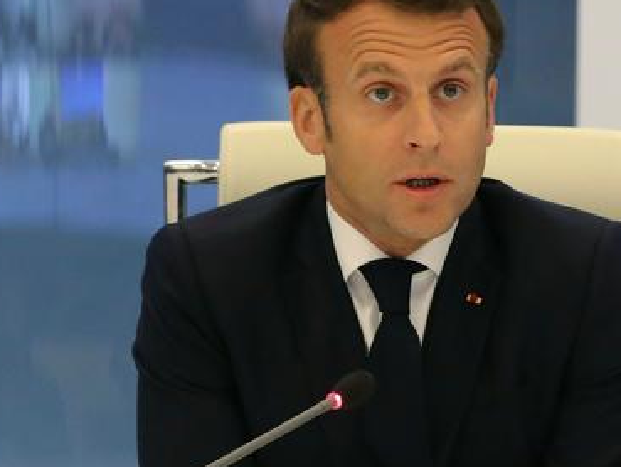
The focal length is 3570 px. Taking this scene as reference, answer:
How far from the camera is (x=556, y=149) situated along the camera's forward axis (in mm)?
6480

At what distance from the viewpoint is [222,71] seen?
9.31 metres

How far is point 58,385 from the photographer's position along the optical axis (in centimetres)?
937

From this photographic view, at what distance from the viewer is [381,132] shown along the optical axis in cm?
581

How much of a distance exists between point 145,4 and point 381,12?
3498 millimetres

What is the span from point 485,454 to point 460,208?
16.6 inches

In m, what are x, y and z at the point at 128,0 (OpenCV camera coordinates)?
(-0.47, -0.61, 9.33)

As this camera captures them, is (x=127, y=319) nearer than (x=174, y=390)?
No

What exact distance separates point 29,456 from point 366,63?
370 cm

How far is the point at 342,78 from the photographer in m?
5.94

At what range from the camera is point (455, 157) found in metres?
5.78

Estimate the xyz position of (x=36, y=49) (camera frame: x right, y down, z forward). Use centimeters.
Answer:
(-72, -48, 933)

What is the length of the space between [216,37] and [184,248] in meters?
3.18

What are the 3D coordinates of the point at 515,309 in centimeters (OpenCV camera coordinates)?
(35, 13, 602)

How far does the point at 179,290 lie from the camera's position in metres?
6.13

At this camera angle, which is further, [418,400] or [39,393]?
[39,393]

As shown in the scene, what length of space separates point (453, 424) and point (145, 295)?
2.15 feet

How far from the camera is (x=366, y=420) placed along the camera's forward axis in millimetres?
5833

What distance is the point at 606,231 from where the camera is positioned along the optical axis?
20.1 ft

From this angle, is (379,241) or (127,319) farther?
(127,319)

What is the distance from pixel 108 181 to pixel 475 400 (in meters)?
3.49
